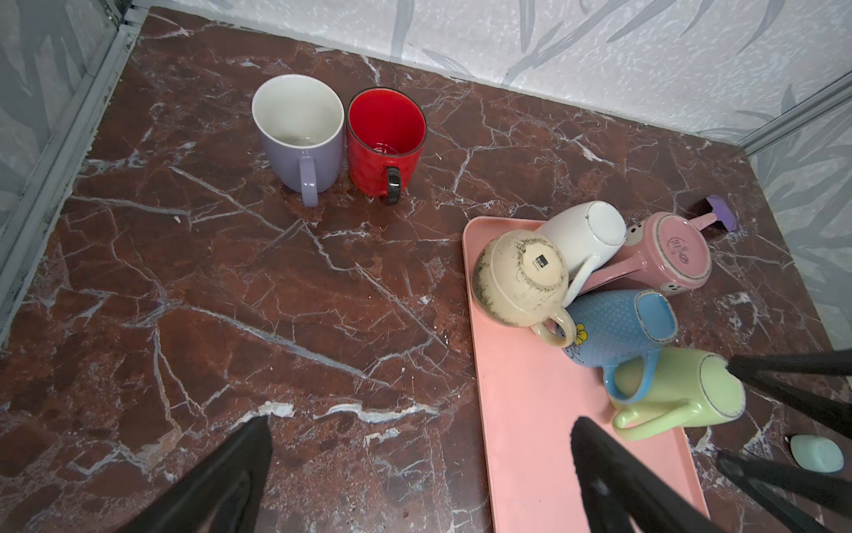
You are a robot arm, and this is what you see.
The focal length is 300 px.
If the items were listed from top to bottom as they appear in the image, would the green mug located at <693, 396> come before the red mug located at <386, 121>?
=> no
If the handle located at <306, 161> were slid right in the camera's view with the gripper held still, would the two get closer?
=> yes
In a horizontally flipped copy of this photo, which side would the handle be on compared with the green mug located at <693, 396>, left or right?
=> right
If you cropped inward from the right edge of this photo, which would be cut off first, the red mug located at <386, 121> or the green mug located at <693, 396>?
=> the green mug
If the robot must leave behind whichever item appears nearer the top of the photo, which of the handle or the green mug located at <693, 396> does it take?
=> the green mug
